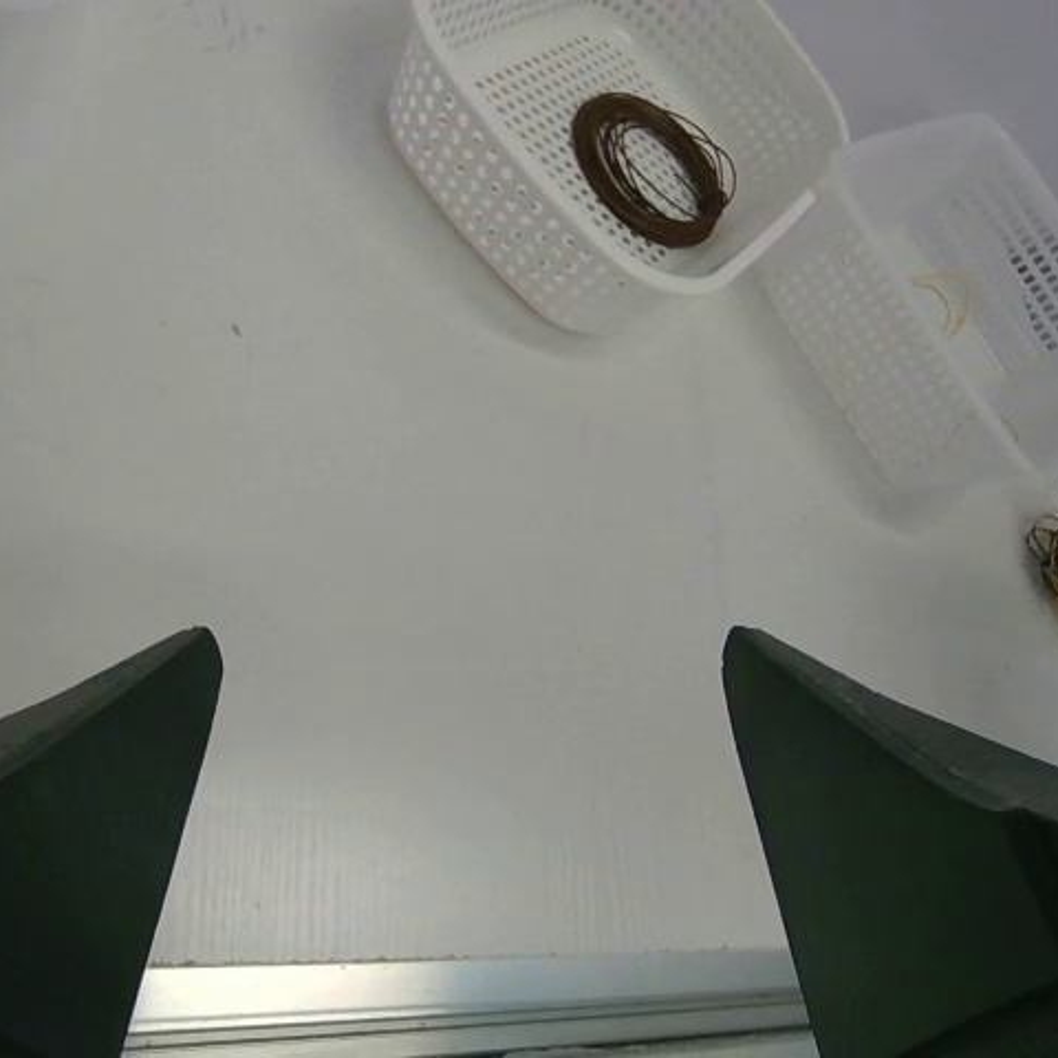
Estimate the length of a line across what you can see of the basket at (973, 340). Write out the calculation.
True span ~ 26.1 cm
Edges: (849, 148), (1057, 470)
Span in pixels = sqrt((1057 - 849)**2 + (470 - 148)**2) = 383 px
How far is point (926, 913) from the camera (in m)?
0.079
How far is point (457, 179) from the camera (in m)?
0.466
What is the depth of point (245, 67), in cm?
47.3
